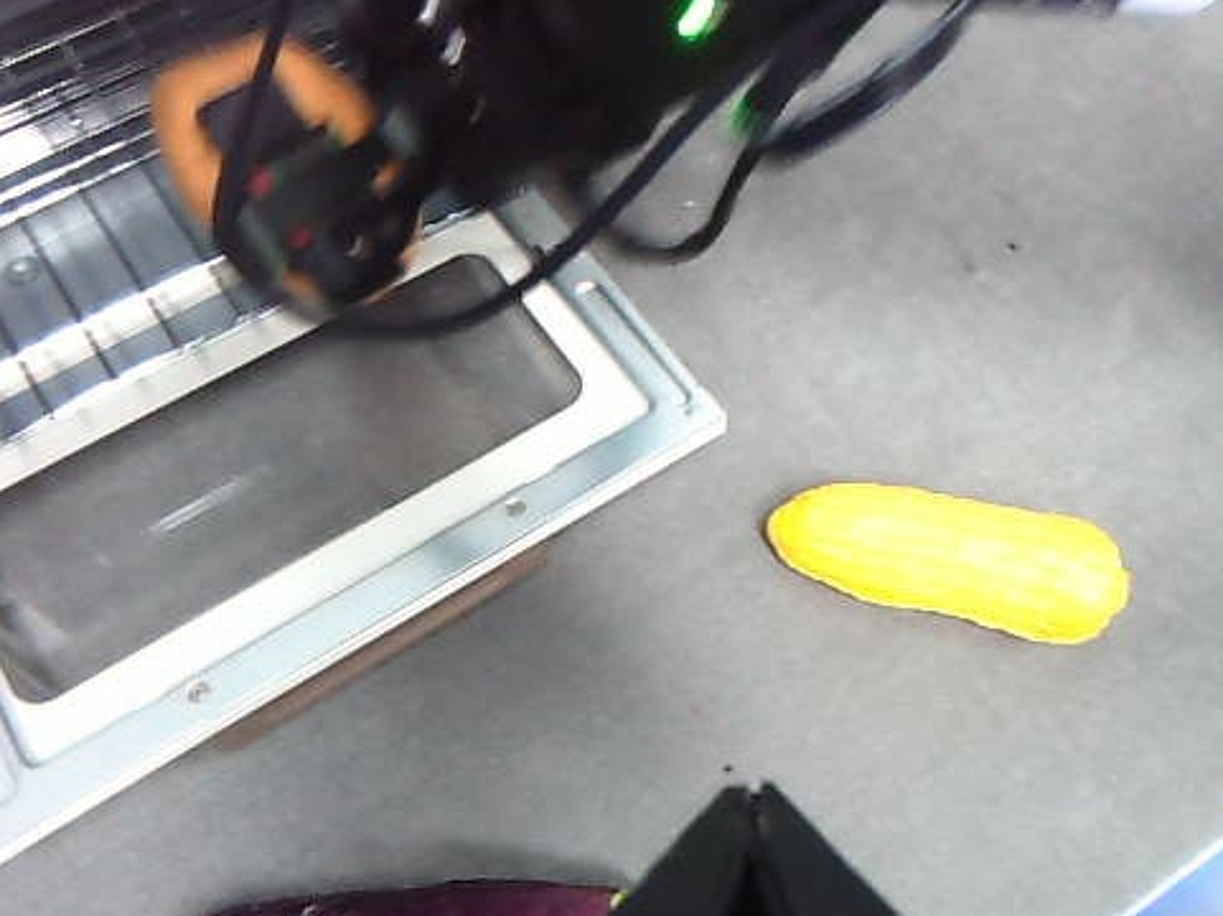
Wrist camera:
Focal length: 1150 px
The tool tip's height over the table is 30.1 centimetres.
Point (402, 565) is 5.0 centimetres above the table.
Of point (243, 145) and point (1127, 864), point (243, 145) is higher.
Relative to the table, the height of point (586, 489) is 5.2 centimetres.
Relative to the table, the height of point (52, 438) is 3.6 centimetres.
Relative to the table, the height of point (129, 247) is 4.3 centimetres.
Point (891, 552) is 3.6 centimetres above the table.
